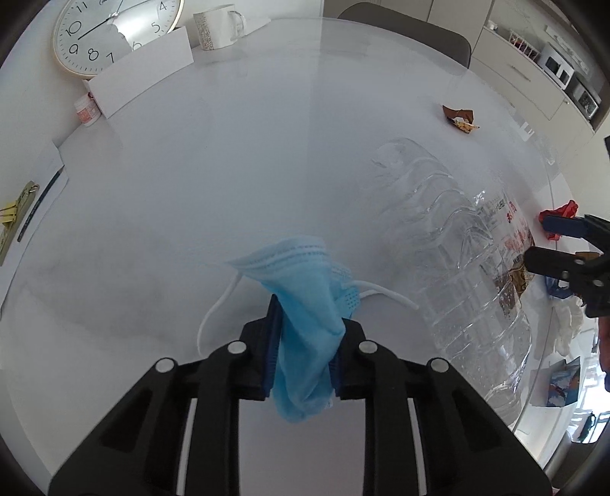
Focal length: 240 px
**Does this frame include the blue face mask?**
yes

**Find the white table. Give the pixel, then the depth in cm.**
190,182, 19cm

